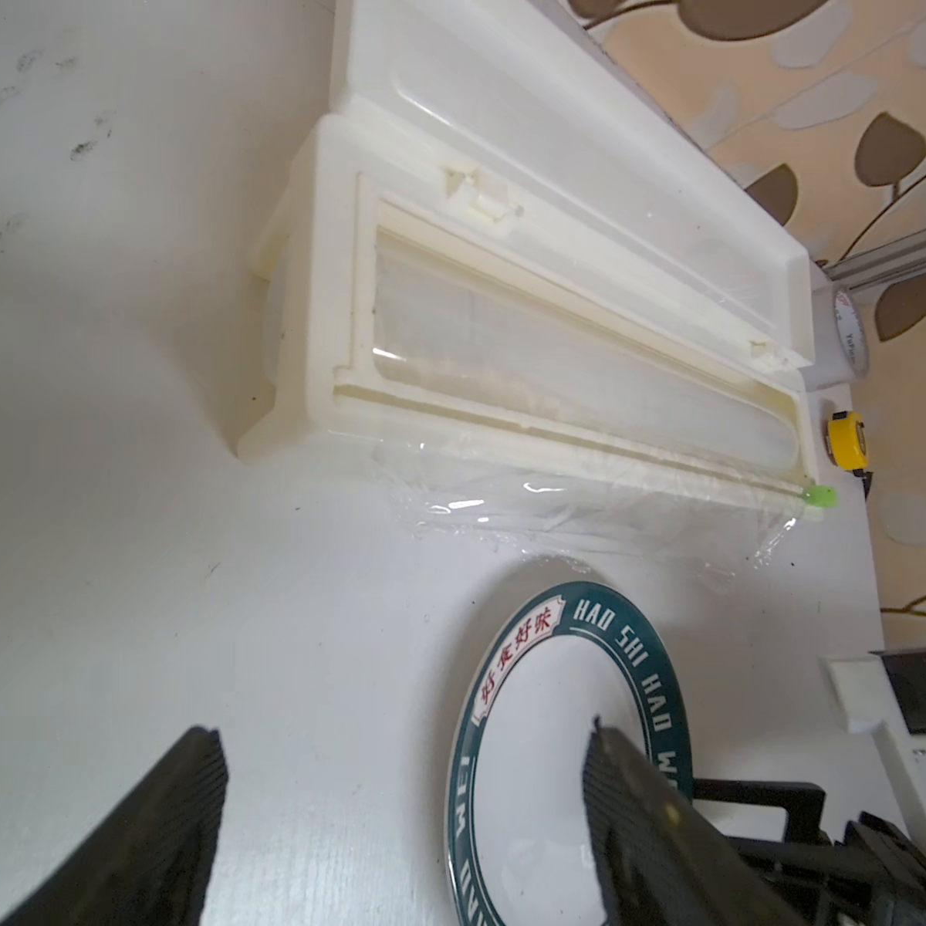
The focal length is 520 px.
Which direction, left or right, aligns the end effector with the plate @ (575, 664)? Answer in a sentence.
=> The lateral correction needed for the plate @ (575, 664) is to the right.
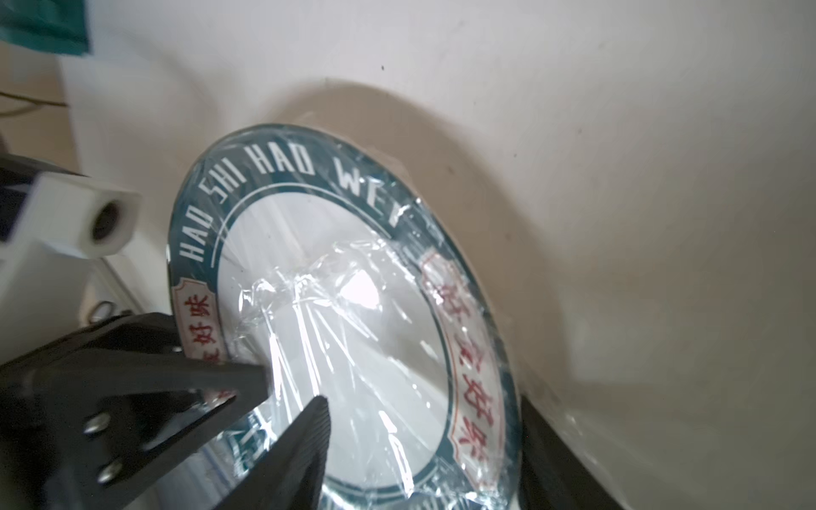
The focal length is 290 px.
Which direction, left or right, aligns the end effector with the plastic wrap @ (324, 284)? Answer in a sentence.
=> The lateral correction needed for the plastic wrap @ (324, 284) is to the left.
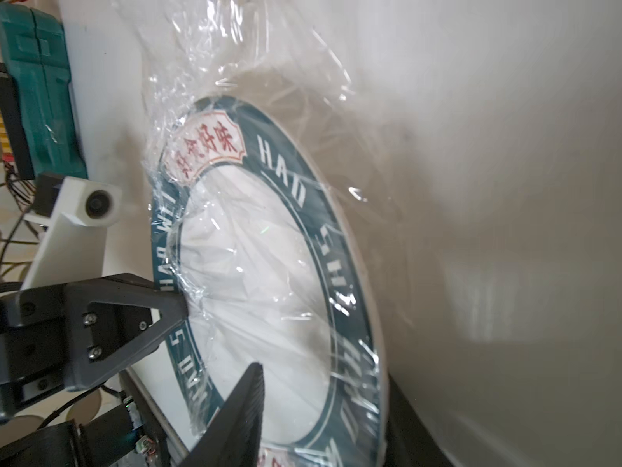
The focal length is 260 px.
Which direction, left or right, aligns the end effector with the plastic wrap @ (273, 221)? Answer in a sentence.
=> The lateral correction needed for the plastic wrap @ (273, 221) is to the left.
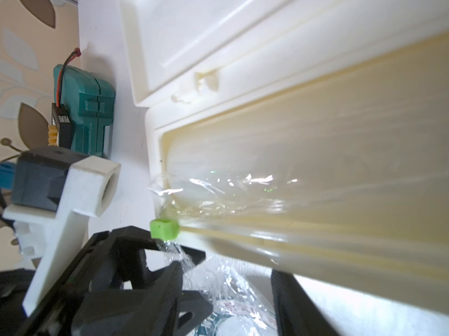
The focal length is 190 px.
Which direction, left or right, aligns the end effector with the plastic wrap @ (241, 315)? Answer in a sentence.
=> The lateral correction needed for the plastic wrap @ (241, 315) is to the right.
